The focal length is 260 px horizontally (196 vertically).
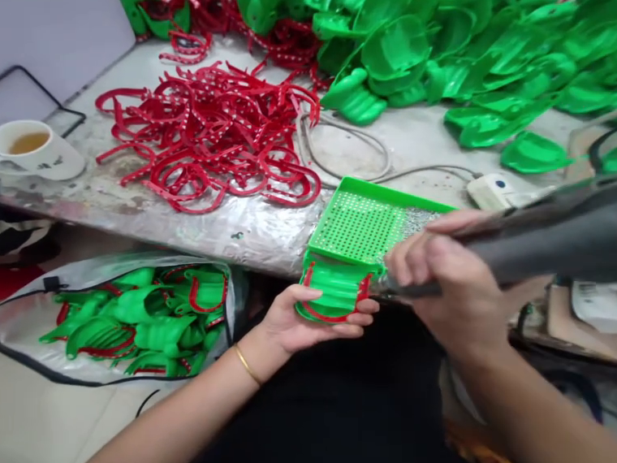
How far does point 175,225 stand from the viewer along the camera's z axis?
33.2 centimetres

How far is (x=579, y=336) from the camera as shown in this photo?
0.378 meters

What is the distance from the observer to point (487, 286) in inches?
5.77

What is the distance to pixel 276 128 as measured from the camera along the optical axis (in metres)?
0.380

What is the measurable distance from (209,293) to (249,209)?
0.226 meters

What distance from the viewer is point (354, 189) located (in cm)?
38.4

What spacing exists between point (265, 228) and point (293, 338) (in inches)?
7.39

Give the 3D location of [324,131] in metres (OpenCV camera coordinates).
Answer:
(0.024, -0.224, 0.457)

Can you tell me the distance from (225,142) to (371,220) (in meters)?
0.266

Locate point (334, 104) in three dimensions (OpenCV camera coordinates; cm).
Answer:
(3.8, -27.9, 45.3)

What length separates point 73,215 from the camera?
30.8cm

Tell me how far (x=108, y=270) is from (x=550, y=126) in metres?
0.893

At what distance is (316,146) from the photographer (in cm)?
44.1

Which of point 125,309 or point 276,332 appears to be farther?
point 125,309

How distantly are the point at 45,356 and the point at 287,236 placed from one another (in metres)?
0.464

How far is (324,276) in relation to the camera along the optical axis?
333 millimetres

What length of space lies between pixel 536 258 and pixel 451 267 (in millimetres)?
32

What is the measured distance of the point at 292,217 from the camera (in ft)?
1.226

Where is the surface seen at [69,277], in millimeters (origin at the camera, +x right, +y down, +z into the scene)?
(-425, 108, 384)
